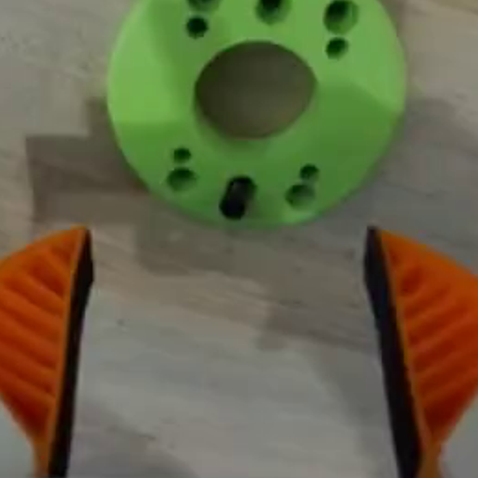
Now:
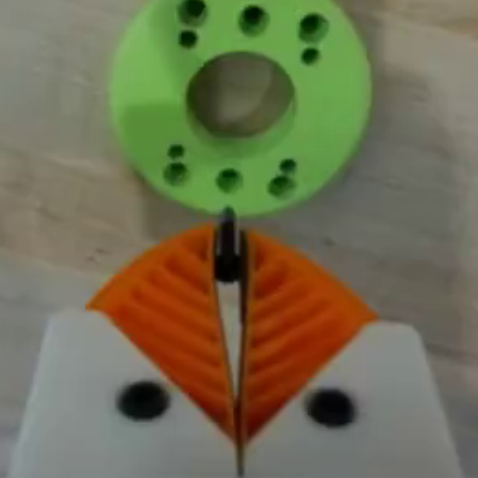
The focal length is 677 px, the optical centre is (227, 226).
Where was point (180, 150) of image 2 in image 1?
[186, 154]
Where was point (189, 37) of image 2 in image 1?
[199, 25]
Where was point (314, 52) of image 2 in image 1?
[341, 43]
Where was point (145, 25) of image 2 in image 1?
[149, 10]
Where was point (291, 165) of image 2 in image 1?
[313, 171]
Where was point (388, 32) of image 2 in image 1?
[425, 20]
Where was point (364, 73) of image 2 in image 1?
[399, 66]
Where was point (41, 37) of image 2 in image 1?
[31, 24]
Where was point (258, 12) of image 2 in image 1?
out of view
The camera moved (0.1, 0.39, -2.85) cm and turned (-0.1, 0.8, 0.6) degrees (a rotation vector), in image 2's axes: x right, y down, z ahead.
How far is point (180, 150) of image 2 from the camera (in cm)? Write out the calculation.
Same point in image 1: (186, 154)
Lens distortion: small
Without the rotation = (186, 154) rotated by (0.1, -0.8, -0.6) degrees = (176, 153)
Shift in x = 176 − 180 = -4 px, too small to triangulate
Depth by eye ≈ 24.2 cm
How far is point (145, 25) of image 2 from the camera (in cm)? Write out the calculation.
Same point in image 1: (149, 10)
Lens distortion: small
Without the rotation = (149, 10) rotated by (0.1, -0.8, -0.6) degrees = (137, 9)
Shift in y = 9 − 25 = -16 px
Pixels from centre = 9 − 226 = -217 px
Depth = (focal length × move down − pixels from centre × move ahead) / shift = (677 × 0.39 − (-217) × (-2.85)) / (-16) = (264.03 − 618.45) / (-16) = -354.42 / (-16) = 22.2 cm
